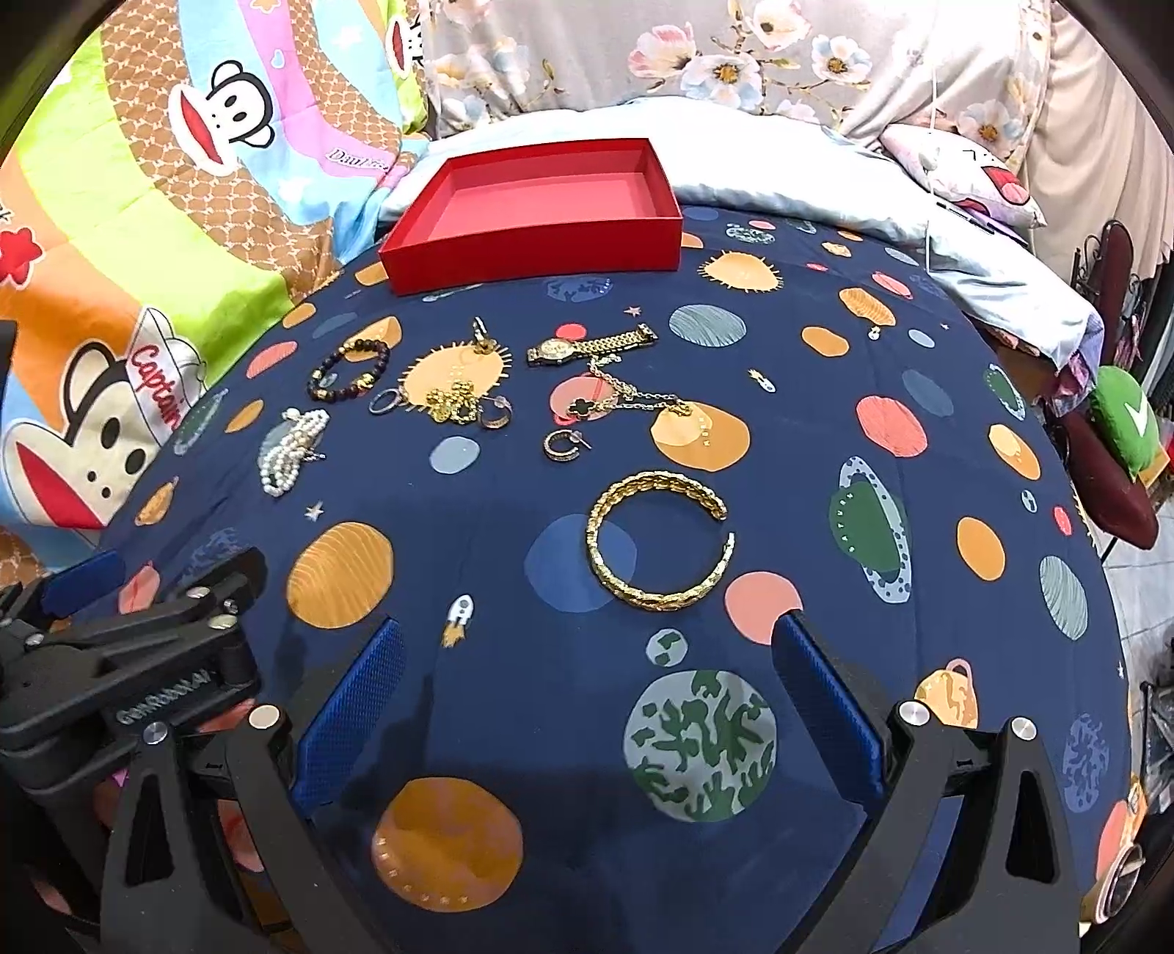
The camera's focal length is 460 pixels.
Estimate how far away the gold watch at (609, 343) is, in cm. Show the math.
Physical size ≈ 7.9 cm
Edges: (527, 356), (656, 336)
Size in pixels = √((656 - 527)² + (356 - 336)²) = 131 px
Depth = focal length · physical size / size in pixels = 460 · 7.9 / 131 = 27.7 cm
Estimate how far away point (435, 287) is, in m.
0.337
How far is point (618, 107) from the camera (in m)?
0.902
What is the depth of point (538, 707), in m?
0.140
